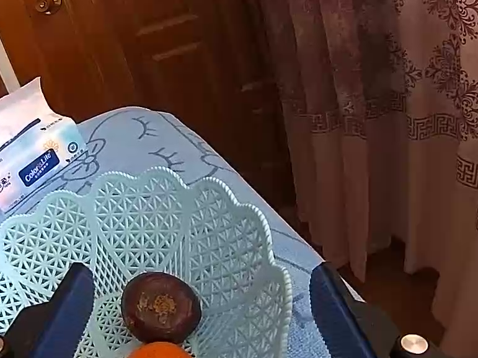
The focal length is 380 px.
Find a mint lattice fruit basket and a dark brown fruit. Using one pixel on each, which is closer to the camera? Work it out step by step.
Mint lattice fruit basket: at (146, 223), depth ≈ 24.4 cm
Dark brown fruit: at (159, 309), depth ≈ 18.6 cm
Depths: 18.6 < 24.4
Closer: dark brown fruit
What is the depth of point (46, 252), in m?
0.247
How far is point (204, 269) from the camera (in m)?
0.212
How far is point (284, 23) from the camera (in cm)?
77.9
